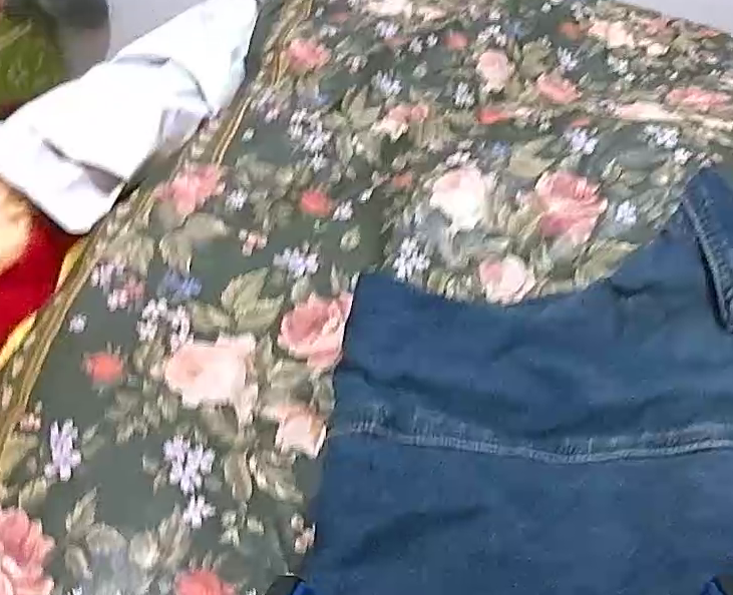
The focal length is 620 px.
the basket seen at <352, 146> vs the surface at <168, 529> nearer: not in the image
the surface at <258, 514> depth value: 255 mm
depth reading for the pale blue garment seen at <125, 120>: 549 mm
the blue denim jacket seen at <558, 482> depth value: 245 mm
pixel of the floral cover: <305, 202>
